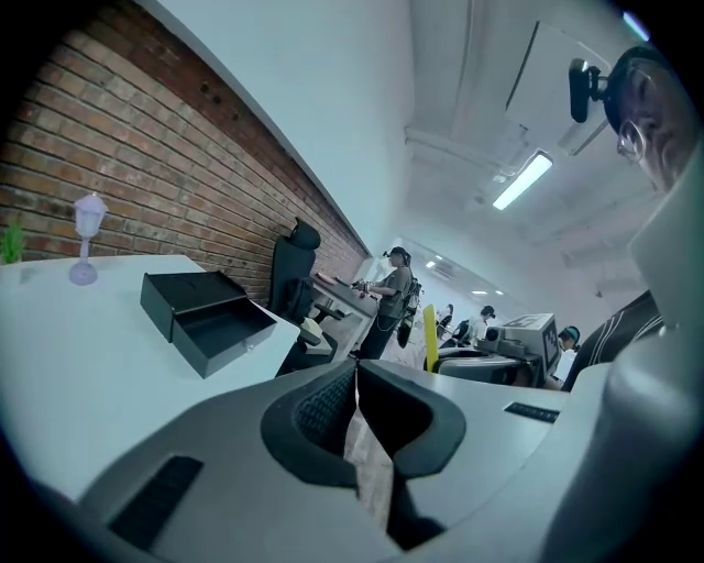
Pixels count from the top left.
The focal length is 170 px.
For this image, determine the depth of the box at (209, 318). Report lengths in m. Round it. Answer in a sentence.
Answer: The depth is 0.3m.
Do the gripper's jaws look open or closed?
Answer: Nearly closed, with the tips together
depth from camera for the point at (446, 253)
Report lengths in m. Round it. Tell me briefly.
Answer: Roughly 3.1m.
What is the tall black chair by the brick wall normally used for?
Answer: It is normally used for sitting on.
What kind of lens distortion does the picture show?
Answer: Strong fisheye distortion with dark corners
